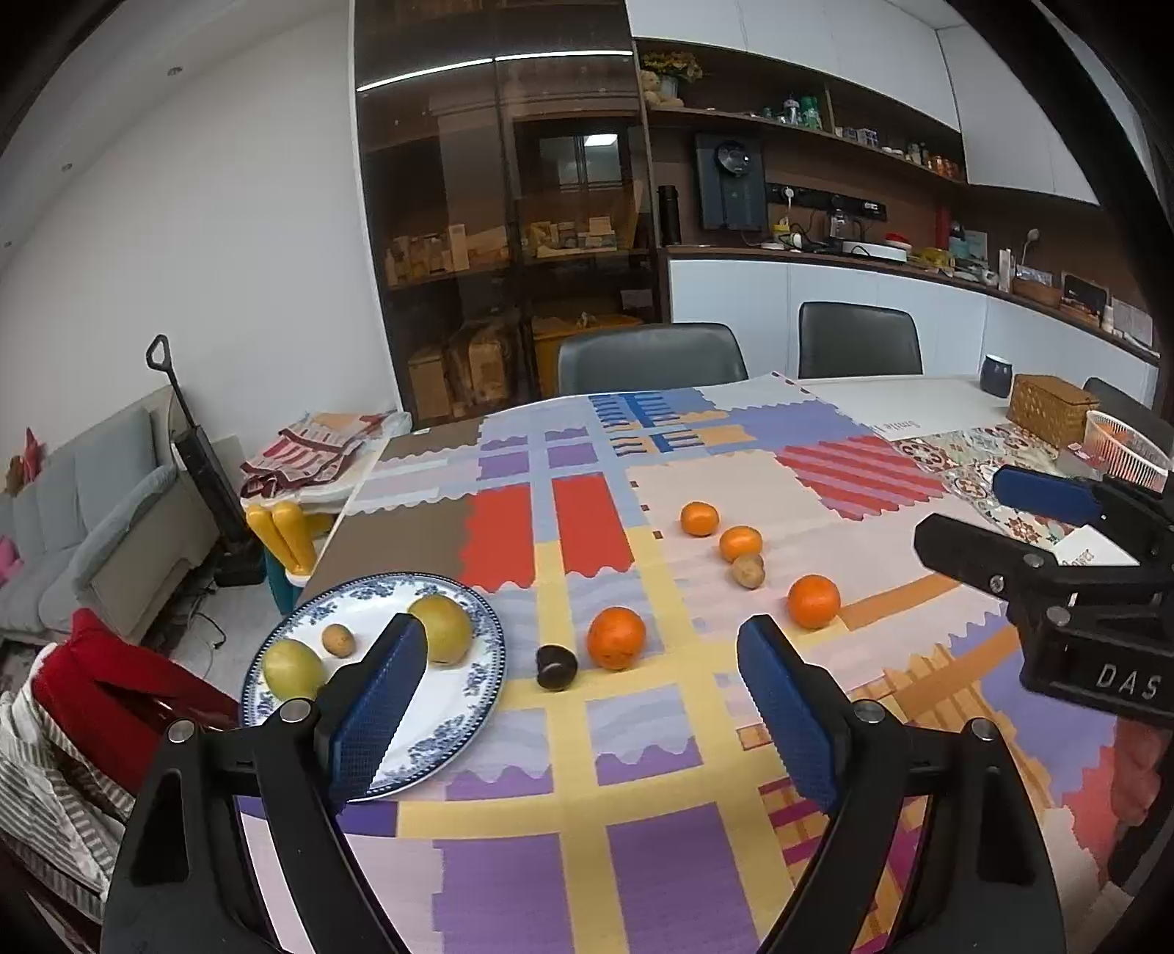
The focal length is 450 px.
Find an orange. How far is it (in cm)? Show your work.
Position in the image: (617, 630)
Opposite edges: (597, 664), (633, 611)
Span in pixels = sqrt((633 - 597)**2 + (664 - 611)**2) = 64 px
Actual span ~ 4.1 cm
Depth = focal length * actual span / span in pixels = 450 * 4.1 / 64 = 28.8 cm
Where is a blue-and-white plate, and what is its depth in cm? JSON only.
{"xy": [454, 700], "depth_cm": 26.6}
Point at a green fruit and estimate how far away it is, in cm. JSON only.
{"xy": [295, 674], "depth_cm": 25.1}
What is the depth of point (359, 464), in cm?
123.3
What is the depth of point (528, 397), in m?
1.43
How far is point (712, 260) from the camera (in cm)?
111.4
